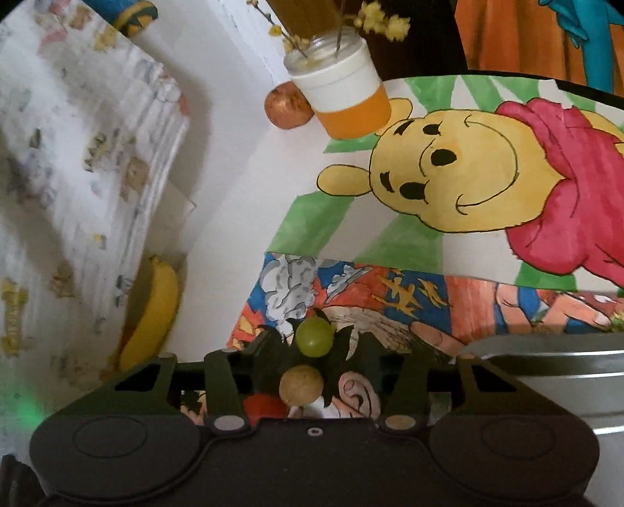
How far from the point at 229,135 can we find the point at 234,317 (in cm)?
23.4

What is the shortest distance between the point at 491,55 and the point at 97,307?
0.681m

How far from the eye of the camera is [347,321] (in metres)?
0.196

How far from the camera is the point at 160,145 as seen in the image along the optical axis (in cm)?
24.2

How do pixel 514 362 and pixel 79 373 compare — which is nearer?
pixel 514 362

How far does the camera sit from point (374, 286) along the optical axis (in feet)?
0.646

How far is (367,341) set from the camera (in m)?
0.132

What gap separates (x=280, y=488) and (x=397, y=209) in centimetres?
21.3

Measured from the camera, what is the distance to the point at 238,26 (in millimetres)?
282

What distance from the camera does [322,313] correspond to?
0.208 m

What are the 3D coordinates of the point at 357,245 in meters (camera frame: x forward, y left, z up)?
(0.221, -0.033, 0.018)

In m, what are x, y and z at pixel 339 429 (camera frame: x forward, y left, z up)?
(0.053, -0.005, -0.033)

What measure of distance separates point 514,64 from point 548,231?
0.428m

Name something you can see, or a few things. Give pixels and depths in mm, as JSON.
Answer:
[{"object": "patterned cloth", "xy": [78, 163], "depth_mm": 180}, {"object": "grape", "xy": [314, 337], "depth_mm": 182}]

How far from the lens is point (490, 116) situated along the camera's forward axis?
21.2 centimetres

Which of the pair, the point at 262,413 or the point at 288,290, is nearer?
the point at 262,413

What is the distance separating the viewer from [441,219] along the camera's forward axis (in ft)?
0.649

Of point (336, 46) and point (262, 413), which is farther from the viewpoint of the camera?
point (336, 46)
